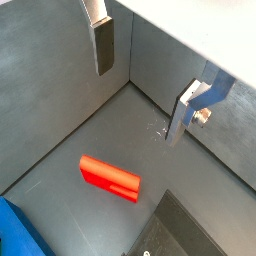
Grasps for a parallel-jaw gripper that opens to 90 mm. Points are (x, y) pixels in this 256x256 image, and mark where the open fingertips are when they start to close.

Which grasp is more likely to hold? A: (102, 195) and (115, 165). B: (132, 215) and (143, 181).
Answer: A

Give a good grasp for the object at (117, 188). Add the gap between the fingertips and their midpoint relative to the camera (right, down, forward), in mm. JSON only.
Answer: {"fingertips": [[104, 199], [114, 163]], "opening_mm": 52, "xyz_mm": [-27, 67, 273]}

